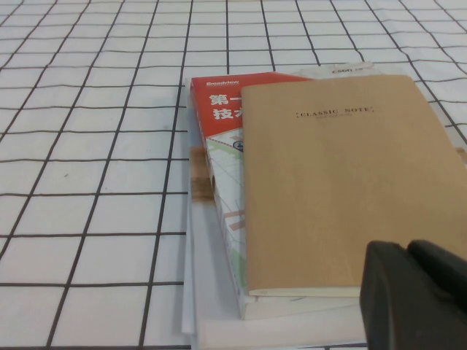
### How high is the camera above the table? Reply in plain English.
The lens's height over the table is 22 cm.

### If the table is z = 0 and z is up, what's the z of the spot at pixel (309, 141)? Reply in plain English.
Relative to the table, the height of the spot at pixel (309, 141) is 3 cm.

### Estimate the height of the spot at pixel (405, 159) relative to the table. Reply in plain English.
The spot at pixel (405, 159) is 4 cm above the table.

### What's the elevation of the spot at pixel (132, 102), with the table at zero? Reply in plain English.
Relative to the table, the height of the spot at pixel (132, 102) is 0 cm.

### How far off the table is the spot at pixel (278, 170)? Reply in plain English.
Relative to the table, the height of the spot at pixel (278, 170) is 3 cm.

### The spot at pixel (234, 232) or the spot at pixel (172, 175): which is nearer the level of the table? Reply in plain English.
Of the spot at pixel (234, 232) and the spot at pixel (172, 175), the spot at pixel (172, 175) is lower.

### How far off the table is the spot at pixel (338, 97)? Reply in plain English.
Measured up from the table, the spot at pixel (338, 97) is at 3 cm.

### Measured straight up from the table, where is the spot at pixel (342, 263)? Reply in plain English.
Relative to the table, the height of the spot at pixel (342, 263) is 3 cm.

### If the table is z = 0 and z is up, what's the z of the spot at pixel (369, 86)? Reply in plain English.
The spot at pixel (369, 86) is 4 cm above the table.

